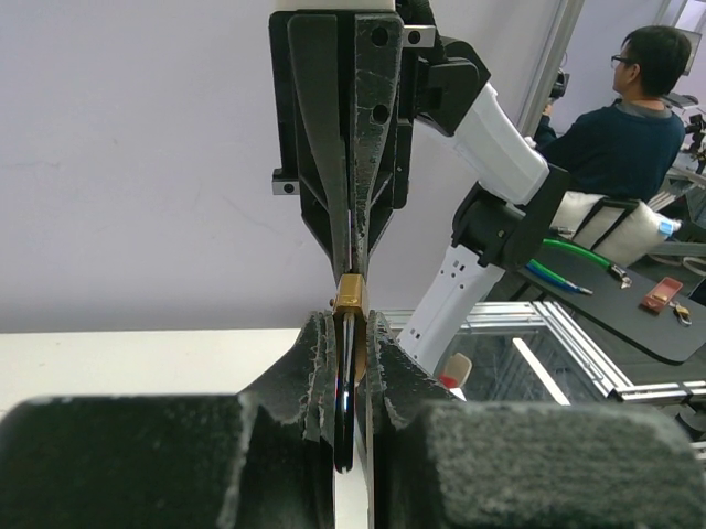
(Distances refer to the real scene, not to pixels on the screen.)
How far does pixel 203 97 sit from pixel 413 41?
0.501m

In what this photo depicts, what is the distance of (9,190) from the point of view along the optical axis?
642 mm

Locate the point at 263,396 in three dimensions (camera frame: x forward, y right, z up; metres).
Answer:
(0.074, -0.016, -0.022)

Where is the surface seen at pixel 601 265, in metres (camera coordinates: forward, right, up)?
(1.291, 0.747, 0.011)

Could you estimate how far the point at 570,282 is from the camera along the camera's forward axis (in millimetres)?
1176

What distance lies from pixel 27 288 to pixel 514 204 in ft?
2.589

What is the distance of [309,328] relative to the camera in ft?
0.397

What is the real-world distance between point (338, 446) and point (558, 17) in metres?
0.773

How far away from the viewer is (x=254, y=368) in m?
0.742

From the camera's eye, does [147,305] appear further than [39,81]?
Yes

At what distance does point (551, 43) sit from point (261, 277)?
628mm

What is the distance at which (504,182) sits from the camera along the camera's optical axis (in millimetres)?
432

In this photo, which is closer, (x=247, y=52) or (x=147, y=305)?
(x=247, y=52)

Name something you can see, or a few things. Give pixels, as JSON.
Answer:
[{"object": "person", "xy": [629, 110]}]

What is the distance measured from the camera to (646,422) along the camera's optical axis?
3.2cm

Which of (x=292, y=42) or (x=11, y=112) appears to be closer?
(x=292, y=42)

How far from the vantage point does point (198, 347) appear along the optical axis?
764mm

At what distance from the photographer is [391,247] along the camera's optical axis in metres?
0.857
